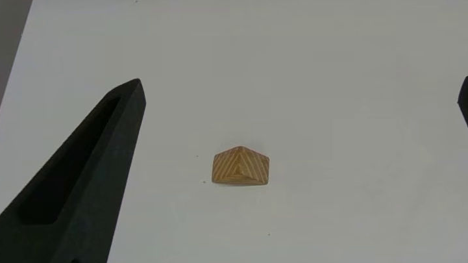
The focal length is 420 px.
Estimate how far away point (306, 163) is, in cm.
36.6
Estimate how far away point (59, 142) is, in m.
0.37
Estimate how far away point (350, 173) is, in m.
0.36
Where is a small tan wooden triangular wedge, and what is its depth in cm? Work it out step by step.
Position in the image: (240, 166)
Edges: (212, 165), (269, 165)
Apparent span = 269 - 212 = 57 px
Real span ≈ 4.9 cm
Depth = focal length · real span / apparent span = 420 · 4.9 / 57 = 36.1 cm
